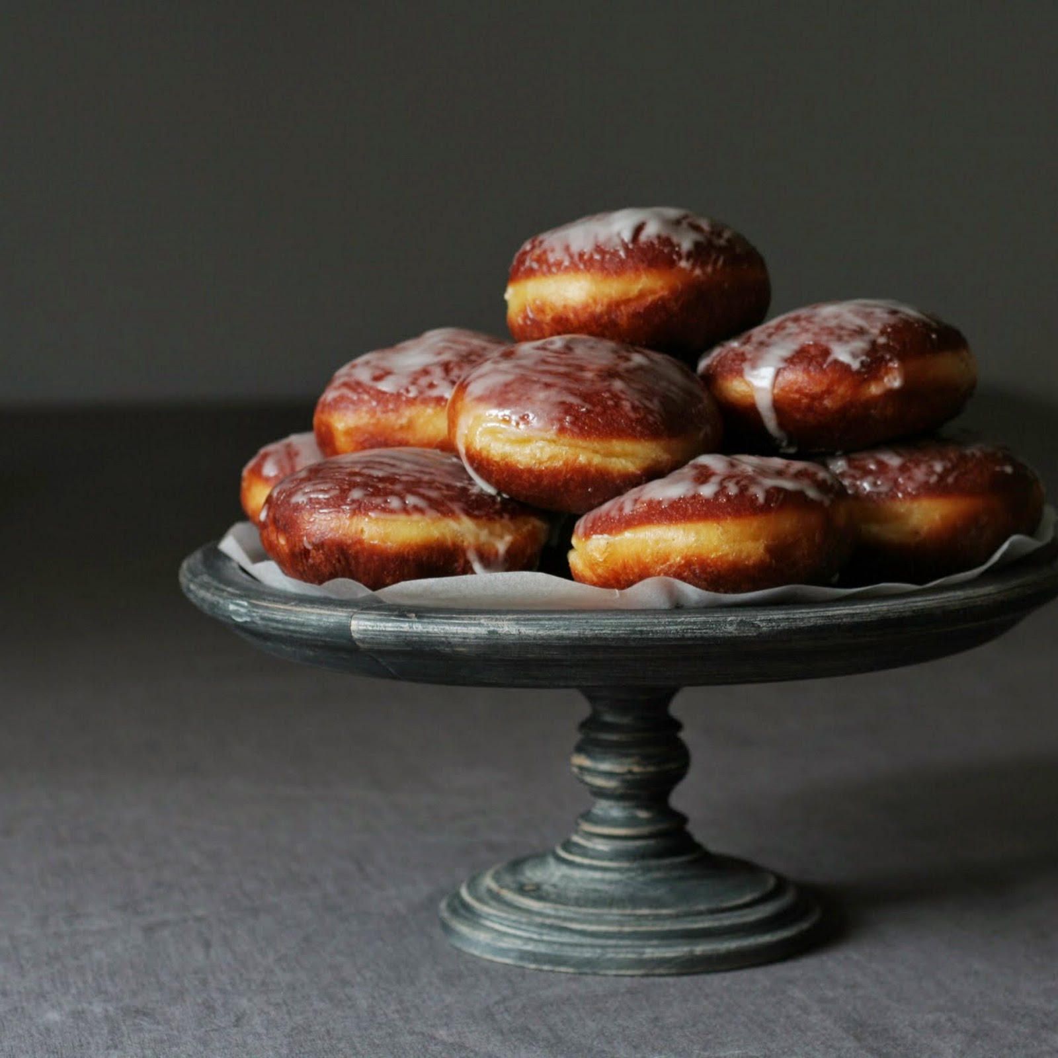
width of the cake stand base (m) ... 0.12
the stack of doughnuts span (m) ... 0.24
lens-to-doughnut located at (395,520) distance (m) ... 0.80
